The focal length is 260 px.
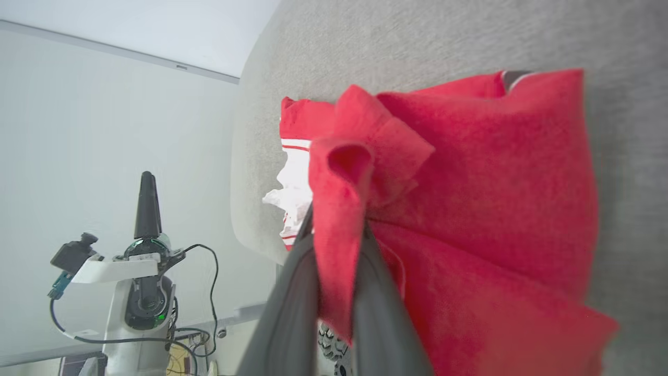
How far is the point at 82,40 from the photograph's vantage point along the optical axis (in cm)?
86.1

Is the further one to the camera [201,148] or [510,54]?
[201,148]

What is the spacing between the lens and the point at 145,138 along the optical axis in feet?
3.300

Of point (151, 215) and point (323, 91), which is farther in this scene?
point (151, 215)

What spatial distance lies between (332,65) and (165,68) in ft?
3.514

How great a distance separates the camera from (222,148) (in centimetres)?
107.1

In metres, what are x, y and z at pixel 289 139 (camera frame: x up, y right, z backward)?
(0.055, -0.051, -0.303)

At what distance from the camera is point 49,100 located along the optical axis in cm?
78.4

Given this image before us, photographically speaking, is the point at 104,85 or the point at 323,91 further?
the point at 104,85

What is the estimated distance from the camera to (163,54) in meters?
0.970

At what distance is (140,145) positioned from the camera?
999 millimetres

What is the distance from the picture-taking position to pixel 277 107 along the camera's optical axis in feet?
1.293

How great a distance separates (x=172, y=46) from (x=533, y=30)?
3.754 feet

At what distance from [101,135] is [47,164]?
18.4 cm

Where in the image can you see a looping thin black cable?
(211, 296)

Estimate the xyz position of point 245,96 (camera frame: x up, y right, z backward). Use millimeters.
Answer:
(200, -196, -571)

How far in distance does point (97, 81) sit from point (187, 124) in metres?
0.326

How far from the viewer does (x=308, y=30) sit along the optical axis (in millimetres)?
325
